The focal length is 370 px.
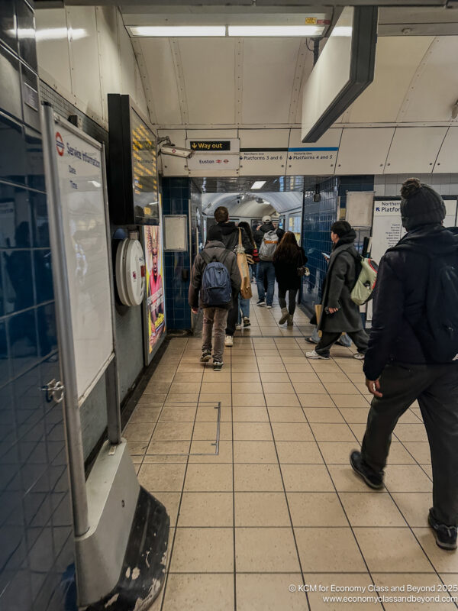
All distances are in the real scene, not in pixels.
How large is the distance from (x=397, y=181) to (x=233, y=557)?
17.1 ft

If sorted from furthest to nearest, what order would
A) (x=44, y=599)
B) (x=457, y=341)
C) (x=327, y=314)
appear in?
(x=327, y=314), (x=457, y=341), (x=44, y=599)

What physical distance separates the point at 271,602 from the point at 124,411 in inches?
78.9

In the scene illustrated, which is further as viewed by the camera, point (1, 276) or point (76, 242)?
point (76, 242)

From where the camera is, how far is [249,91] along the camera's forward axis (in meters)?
4.51

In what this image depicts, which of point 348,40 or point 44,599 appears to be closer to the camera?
point 44,599

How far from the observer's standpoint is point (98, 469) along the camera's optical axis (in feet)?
6.07

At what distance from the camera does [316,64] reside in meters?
3.31

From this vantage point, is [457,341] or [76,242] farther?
[457,341]

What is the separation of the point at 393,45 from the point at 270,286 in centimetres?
449

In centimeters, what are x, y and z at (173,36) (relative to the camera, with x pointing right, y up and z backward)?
(-46, 225, -314)

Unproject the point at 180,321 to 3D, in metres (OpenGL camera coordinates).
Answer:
(-0.74, -0.24, -5.72)

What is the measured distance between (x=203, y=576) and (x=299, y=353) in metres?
3.46

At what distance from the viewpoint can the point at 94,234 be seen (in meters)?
1.62

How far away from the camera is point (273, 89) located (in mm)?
4504

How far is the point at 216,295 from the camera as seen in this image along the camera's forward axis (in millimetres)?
4094

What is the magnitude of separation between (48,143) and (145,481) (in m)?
2.06

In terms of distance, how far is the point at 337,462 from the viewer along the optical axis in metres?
2.64

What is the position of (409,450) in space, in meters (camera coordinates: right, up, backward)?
(1.34, -1.07, -2.78)

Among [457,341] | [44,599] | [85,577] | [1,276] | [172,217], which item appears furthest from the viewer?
[172,217]

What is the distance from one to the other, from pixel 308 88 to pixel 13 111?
3378mm

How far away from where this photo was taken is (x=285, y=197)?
10742mm

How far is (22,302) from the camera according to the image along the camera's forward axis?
43.6 inches
